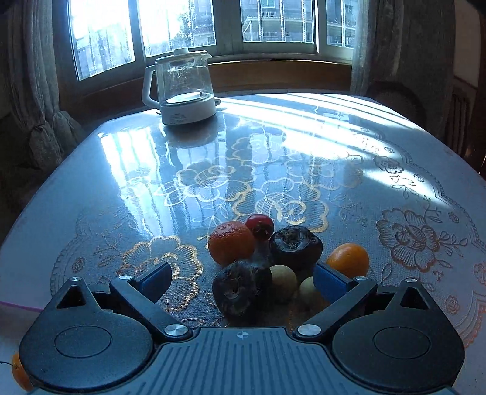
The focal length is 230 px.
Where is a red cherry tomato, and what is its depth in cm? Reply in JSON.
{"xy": [260, 224], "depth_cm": 20.0}
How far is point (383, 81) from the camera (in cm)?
89.2
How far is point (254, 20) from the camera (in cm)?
85.8
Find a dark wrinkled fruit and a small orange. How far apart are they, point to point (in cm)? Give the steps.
Dark wrinkled fruit: at (243, 283), depth: about 14.5 cm
Small orange: at (231, 242), depth: about 17.9 cm
Gap in the image plane: about 2.5 cm
Depth gap = 17.9 - 14.5 = 3.4 cm
Total distance = sqrt(gap in the image plane^2 + depth gap^2) = sqrt(2.5^2 + 3.4^2) = 4.2 cm
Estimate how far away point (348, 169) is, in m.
0.304
